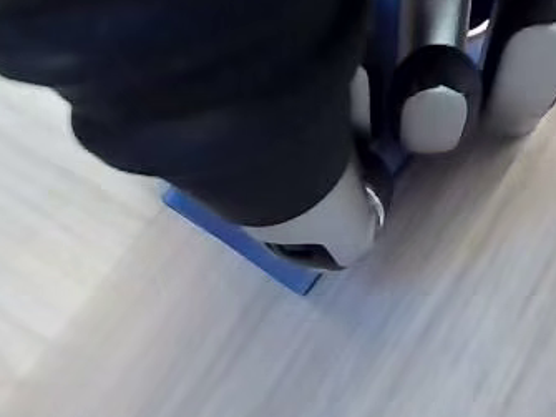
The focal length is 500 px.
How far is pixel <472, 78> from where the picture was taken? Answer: Roughly 4.0 in.
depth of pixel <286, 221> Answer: Roughly 3.3 in.
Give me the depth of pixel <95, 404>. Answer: Roughly 10.3 in.
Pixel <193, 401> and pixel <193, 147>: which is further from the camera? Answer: Pixel <193, 401>.
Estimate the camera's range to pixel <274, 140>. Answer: Roughly 2.7 in.
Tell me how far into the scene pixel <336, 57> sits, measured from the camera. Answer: Roughly 2.6 in.
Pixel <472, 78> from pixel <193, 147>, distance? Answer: Roughly 2.5 in.
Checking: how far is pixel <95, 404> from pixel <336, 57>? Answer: Roughly 9.7 in.
